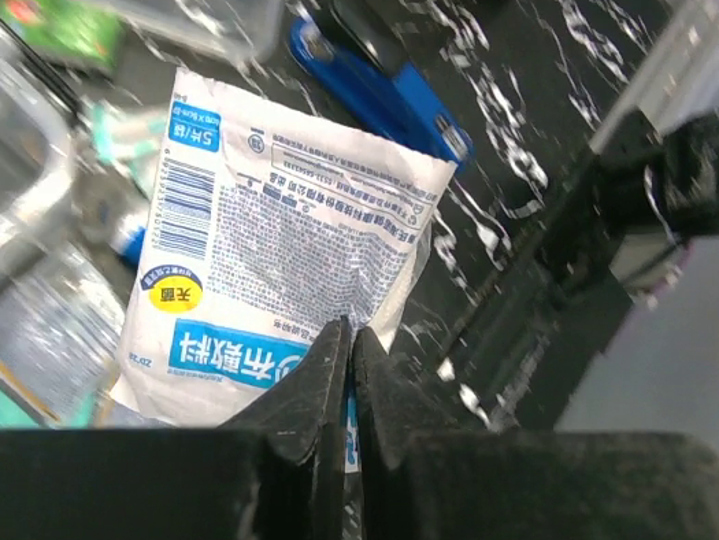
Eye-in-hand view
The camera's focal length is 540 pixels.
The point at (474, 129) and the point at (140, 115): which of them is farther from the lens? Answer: The point at (474, 129), it's more distant.
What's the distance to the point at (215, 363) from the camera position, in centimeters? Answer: Looks like 15.5 centimetres.
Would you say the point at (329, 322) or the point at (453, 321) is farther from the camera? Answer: The more distant is the point at (453, 321).
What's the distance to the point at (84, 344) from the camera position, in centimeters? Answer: 28.8 centimetres or so.
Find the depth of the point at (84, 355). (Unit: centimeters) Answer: It's 28.7 centimetres away.
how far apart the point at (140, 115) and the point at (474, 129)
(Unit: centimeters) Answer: I get 25.3 centimetres.
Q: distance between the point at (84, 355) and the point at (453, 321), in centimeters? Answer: Just about 25.2 centimetres.
